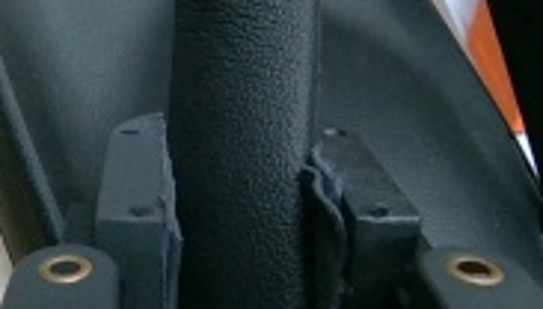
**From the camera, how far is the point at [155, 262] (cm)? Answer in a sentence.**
The point at [155, 262] appears at a camera distance of 7.6 cm.

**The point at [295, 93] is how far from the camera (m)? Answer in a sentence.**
The point at [295, 93] appears at a camera distance of 0.089 m.

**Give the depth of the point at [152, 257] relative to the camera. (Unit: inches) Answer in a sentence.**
The camera is separated from the point at [152, 257] by 3.0 in.

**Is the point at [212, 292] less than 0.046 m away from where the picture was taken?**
nope

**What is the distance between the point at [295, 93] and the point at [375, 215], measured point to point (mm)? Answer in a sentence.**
A straight line from the point at [295, 93] to the point at [375, 215] would be 20 mm long.

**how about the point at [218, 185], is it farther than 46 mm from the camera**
yep

